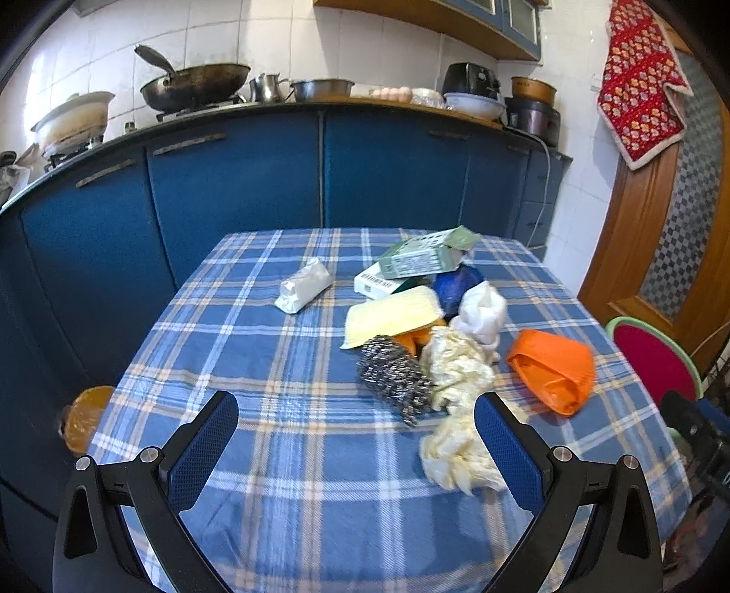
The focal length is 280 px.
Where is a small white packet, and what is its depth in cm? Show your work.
Location: (313, 278)
Endpoints: (277, 306), (325, 267)
Apparent size = sqrt((325 - 277)^2 + (306 - 267)^2) = 62 px
Real size: about 7.0 cm
Depth = focal length * real size / apparent size = 280 * 7.0 / 62 = 31.6 cm
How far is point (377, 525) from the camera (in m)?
0.132
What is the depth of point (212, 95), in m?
0.503
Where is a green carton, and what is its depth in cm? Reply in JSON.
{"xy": [437, 252], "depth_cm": 25.8}
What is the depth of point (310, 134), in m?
0.518
